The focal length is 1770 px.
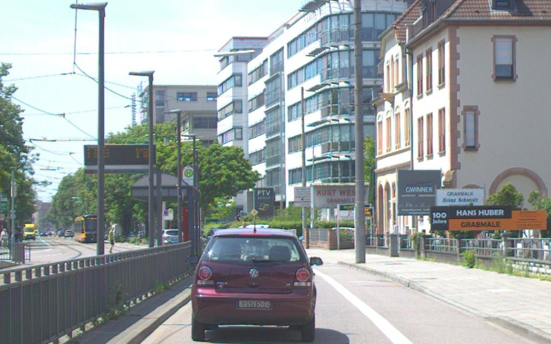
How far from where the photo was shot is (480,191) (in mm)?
74864

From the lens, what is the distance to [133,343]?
21.4 meters

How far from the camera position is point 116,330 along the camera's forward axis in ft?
77.4

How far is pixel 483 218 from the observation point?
237 feet

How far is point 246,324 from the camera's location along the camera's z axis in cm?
2185

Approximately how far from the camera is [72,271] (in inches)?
795

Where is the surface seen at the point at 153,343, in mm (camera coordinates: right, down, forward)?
(-1532, 2140, 22232)

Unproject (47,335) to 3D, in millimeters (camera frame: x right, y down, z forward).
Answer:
(-2297, 1633, 17795)

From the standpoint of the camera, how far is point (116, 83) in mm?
26567

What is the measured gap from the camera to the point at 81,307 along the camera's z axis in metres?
20.8

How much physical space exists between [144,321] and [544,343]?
6132 millimetres

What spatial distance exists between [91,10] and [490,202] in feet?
164

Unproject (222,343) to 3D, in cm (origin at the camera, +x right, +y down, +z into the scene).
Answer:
(-69, 225, 2338)

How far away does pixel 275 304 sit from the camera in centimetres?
2185
